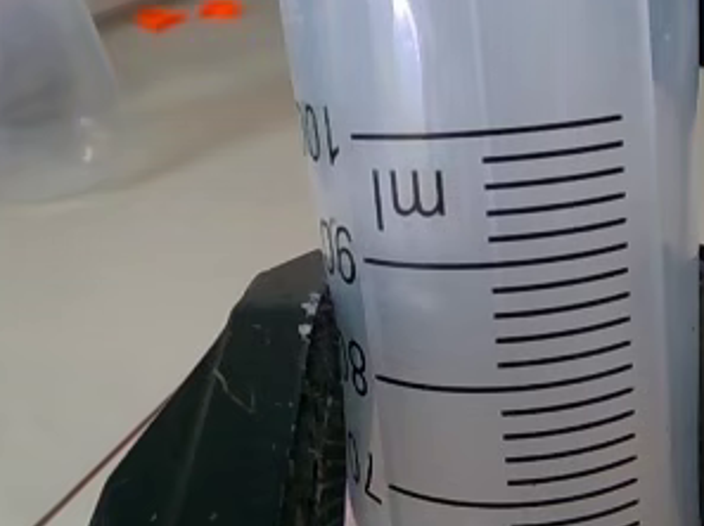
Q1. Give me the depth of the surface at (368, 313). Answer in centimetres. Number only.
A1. 7.9

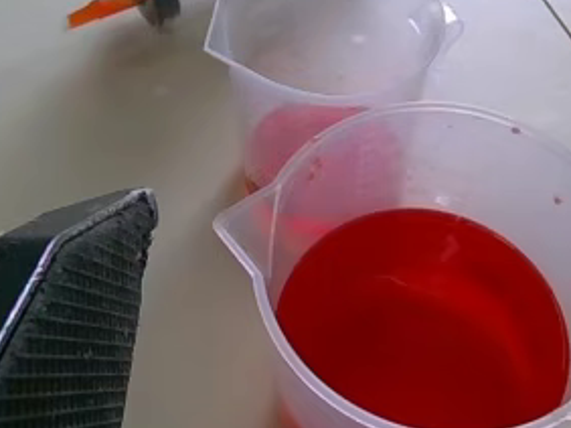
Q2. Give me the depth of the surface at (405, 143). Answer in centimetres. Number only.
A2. 22.6

